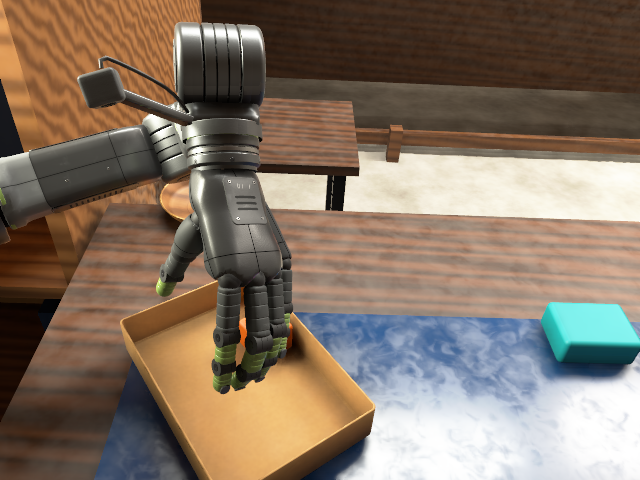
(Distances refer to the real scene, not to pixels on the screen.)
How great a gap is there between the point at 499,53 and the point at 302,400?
9.224 feet

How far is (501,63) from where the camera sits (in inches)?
122.56

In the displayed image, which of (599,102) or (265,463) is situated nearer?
(265,463)

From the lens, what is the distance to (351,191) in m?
2.615

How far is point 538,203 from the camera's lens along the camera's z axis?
261.3 centimetres

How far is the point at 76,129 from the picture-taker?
1.008 metres

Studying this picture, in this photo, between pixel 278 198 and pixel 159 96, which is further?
pixel 278 198

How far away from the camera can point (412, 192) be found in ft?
8.639

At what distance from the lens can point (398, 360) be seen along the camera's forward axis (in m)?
0.844

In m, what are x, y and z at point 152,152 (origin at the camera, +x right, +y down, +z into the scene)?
(-0.215, -0.112, 0.714)

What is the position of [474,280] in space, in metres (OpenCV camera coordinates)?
(0.280, 0.073, 1.007)

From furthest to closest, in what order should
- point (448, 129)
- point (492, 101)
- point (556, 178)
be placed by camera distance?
point (492, 101) → point (448, 129) → point (556, 178)

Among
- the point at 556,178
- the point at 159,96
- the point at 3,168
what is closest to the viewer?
the point at 3,168

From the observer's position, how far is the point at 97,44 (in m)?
1.095

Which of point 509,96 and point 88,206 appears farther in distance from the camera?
point 509,96

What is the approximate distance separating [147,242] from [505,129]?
2.632m

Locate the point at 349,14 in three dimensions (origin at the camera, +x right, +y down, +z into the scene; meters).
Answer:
(0.156, -1.192, 2.940)

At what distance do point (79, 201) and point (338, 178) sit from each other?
993 millimetres

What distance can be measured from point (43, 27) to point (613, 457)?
103.6cm

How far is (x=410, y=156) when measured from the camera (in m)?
2.896

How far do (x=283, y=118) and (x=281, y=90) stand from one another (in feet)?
5.887

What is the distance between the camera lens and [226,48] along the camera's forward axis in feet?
1.417

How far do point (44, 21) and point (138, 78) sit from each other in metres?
0.504
